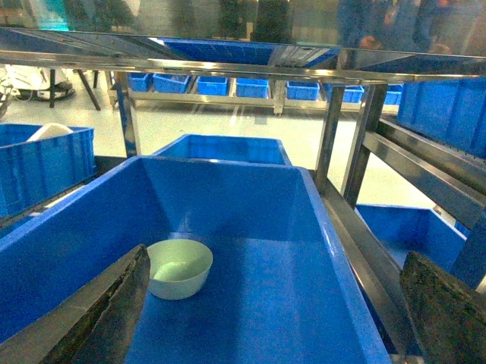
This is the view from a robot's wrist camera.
Prompt: According to the camera on the gripper, do we move up or down to point at the large blue crate @ [281, 297]?
A: down
B: up
Response: A

Prompt: Which way is the large blue crate @ [281, 297] from the fingertips, left or right, and how far?
A: left by 4.0 cm
B: right by 4.0 cm
Response: B

Prompt: Measured only along the gripper's pointing direction, how far away from the fingertips is the large blue crate @ [281, 297]?
A: 14.3 cm
B: 26.2 cm
Response: B

